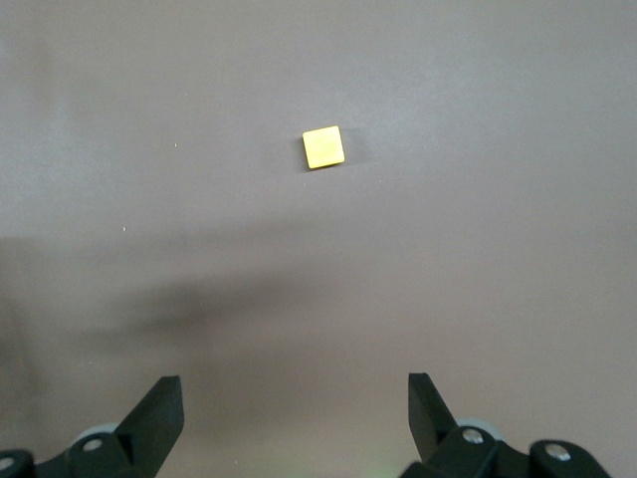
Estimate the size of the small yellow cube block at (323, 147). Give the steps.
True span ≈ 5.0 cm
Edge pixels: (320, 129), (327, 166)
Span in pixels = √((327 - 320)² + (166 - 129)²) = 38 px
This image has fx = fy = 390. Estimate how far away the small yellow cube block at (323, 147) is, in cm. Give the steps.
Depth = focal length × true span / span in pixels = 390 × 5.0 / 38 = 51.3 cm
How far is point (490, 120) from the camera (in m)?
0.563
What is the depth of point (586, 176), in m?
0.577
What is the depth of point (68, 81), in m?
0.554
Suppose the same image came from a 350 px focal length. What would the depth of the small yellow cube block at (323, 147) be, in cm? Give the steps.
Depth = focal length × true span / span in pixels = 350 × 5.0 / 38 = 46.1 cm
